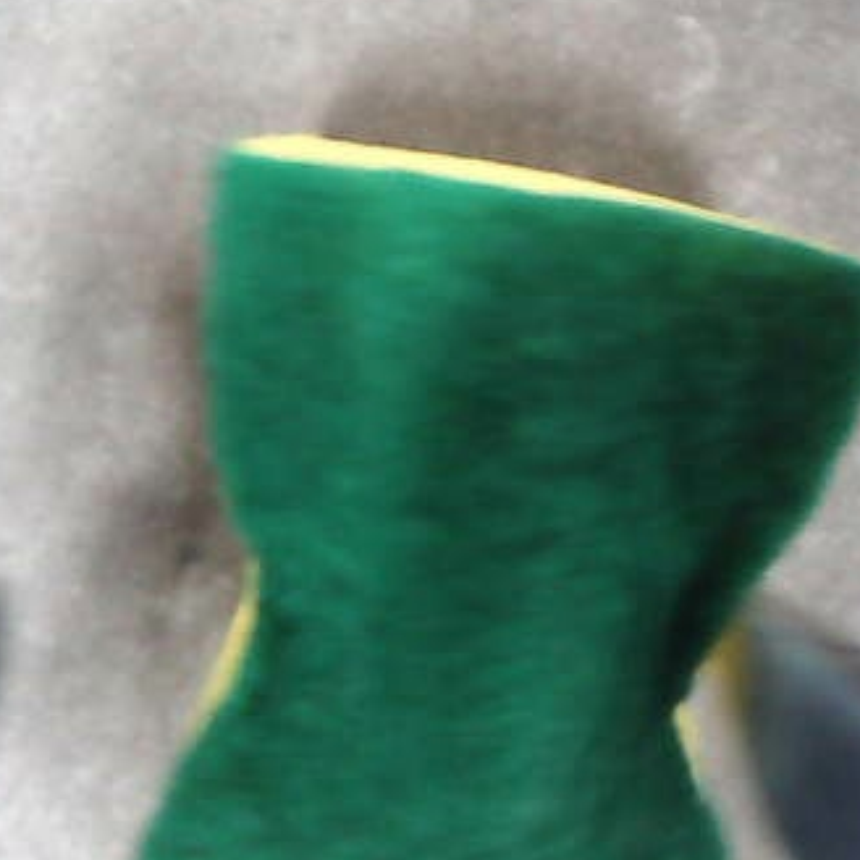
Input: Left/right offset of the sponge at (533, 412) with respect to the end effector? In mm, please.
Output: Right 16 millimeters.
